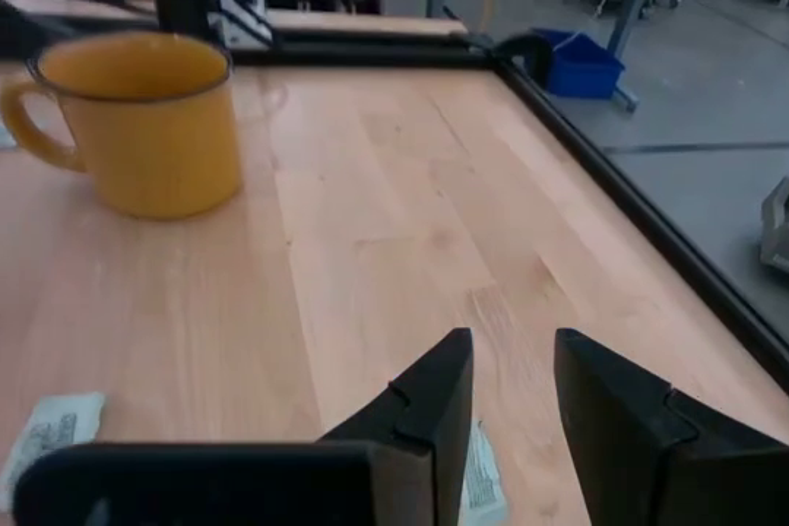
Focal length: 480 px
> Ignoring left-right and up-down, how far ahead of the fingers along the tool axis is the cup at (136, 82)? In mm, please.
270 mm
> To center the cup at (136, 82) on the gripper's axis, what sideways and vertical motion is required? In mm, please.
Left by 249 mm, up by 62 mm
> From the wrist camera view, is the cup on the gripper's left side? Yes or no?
Yes
